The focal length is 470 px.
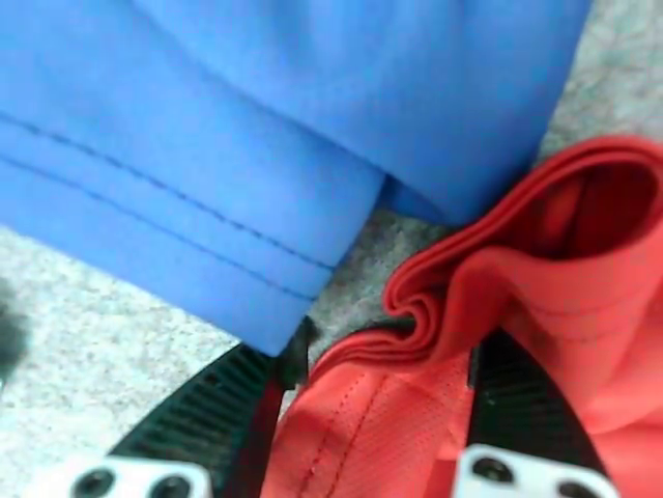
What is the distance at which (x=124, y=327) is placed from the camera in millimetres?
115

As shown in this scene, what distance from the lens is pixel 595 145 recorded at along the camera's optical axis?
0.252 ft

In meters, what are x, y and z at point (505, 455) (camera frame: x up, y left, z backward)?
(-0.034, -0.030, -0.076)

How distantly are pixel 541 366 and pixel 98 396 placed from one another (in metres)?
0.110

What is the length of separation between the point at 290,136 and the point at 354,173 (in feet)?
0.038

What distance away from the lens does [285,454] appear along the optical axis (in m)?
0.123

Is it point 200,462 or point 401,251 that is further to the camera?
point 401,251

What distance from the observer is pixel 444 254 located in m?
0.095

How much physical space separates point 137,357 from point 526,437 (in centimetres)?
9.1

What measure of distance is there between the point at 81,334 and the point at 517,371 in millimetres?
101

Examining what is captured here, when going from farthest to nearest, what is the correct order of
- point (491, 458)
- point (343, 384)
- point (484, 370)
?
point (343, 384) > point (484, 370) > point (491, 458)

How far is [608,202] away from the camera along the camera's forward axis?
0.084m

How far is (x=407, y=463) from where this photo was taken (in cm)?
11.7

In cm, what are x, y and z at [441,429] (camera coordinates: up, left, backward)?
(-4.6, -3.0, -11.7)

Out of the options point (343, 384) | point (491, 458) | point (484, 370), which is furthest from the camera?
point (343, 384)

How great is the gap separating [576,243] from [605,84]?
0.098 ft

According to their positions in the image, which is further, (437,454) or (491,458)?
(437,454)

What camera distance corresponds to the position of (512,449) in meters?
0.078

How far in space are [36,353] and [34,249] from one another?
31 millimetres

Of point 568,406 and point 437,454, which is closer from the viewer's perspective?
point 568,406

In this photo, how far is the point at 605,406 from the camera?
11.4cm

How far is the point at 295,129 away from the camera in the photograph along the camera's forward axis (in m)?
0.070

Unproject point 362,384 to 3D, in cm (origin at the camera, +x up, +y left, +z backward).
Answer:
(-3.5, -1.0, -11.9)
